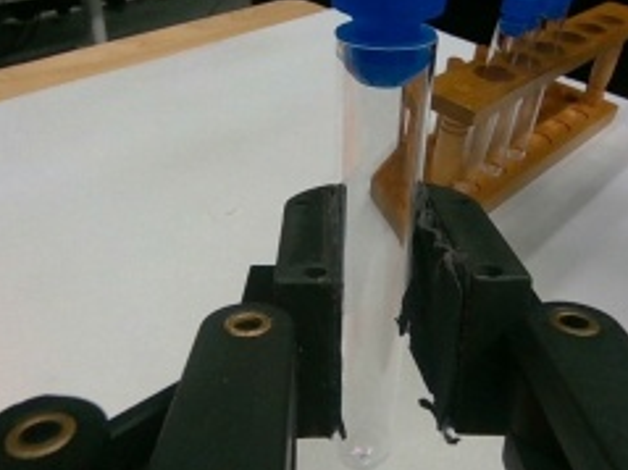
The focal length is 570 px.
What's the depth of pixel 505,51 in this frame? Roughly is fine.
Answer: about 11 inches
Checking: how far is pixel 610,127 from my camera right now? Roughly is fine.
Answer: about 17 inches
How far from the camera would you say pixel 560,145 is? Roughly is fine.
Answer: about 15 inches
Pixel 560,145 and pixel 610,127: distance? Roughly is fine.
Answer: about 3 inches
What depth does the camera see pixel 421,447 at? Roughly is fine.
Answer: about 9 inches
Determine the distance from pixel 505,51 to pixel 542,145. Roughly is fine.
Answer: about 5 inches
